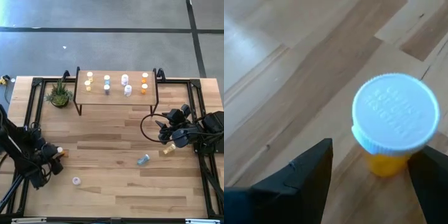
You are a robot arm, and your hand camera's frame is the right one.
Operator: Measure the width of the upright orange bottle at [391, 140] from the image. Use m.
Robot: 0.028 m
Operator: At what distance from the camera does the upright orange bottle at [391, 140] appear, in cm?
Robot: 5.8 cm
